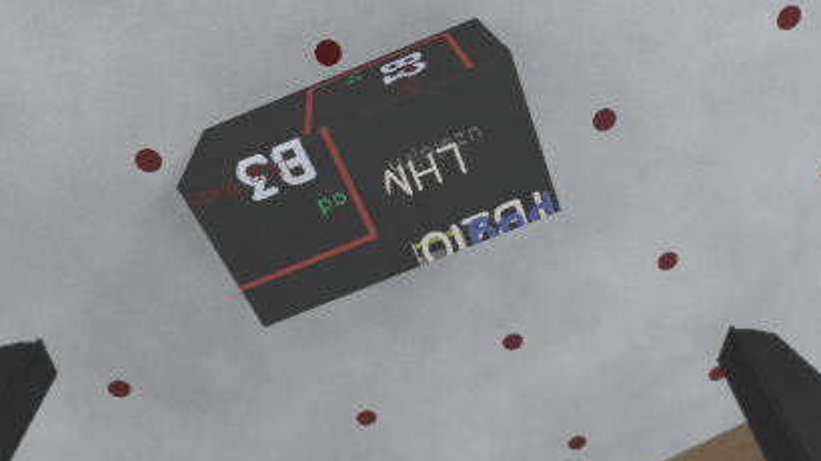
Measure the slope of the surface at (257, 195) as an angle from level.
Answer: Approximately 0 deg
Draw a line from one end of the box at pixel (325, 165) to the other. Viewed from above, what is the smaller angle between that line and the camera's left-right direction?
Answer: Approximately 21 deg
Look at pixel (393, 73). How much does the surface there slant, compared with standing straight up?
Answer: Approximately 0 deg
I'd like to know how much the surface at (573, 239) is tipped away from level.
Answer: Approximately 0 deg
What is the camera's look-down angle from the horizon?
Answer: Approximately 60 deg
